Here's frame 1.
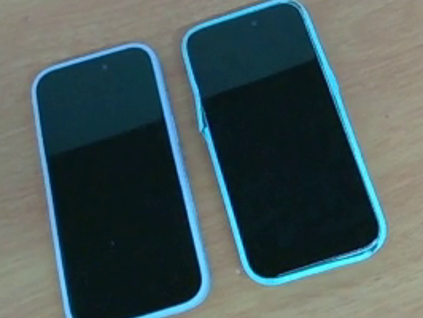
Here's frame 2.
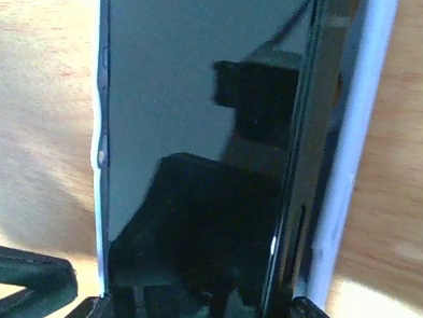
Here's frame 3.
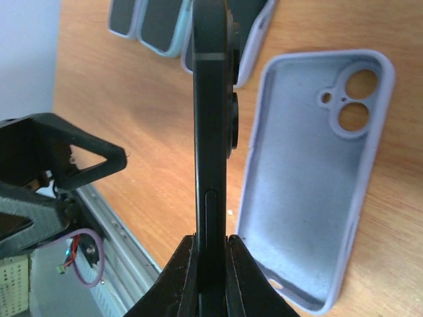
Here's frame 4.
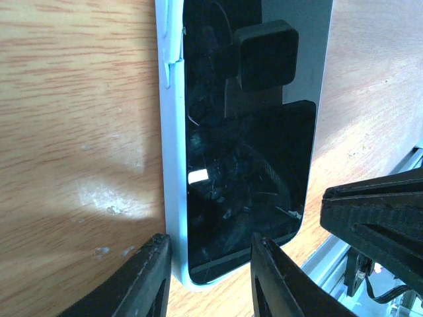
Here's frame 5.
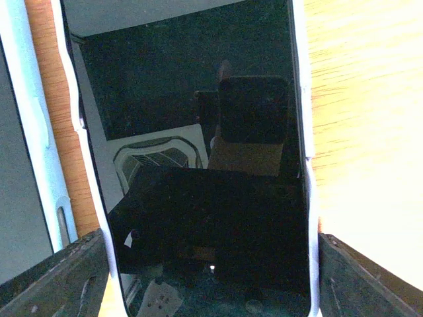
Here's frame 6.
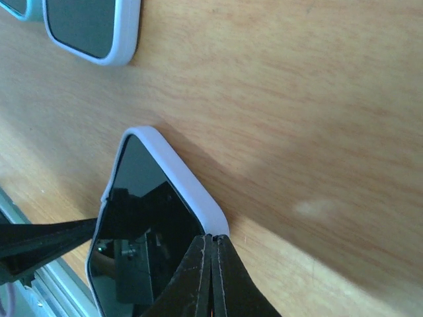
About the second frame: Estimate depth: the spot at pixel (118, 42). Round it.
Roughly 0.11 m from the viewpoint.
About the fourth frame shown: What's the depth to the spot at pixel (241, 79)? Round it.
About 0.09 m from the camera.
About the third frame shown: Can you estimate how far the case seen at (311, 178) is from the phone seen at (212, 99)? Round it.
Estimated: 0.13 m.
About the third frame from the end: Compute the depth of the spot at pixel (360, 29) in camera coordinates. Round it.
I'd estimate 0.19 m.
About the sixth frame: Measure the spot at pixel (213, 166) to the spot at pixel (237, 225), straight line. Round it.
My estimate is 0.03 m.
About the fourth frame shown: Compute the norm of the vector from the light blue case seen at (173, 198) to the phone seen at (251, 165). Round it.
Just about 0.04 m.
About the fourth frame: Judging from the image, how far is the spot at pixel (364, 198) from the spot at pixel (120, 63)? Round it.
That's roughly 0.11 m.
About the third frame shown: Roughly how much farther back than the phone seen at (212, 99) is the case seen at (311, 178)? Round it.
Close to 0.11 m.
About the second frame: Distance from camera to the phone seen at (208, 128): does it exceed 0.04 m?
yes
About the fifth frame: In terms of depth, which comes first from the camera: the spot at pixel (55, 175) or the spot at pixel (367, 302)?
The spot at pixel (367, 302) is nearer the lens.
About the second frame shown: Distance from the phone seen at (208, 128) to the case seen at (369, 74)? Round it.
My estimate is 0.04 m.
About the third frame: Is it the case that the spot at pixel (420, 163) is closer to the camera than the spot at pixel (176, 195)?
yes
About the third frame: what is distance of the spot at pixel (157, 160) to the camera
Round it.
It's 0.29 m away.
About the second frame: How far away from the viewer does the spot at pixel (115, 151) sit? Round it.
It's 0.12 m away.
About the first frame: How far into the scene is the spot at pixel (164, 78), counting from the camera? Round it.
The depth is 0.36 m.
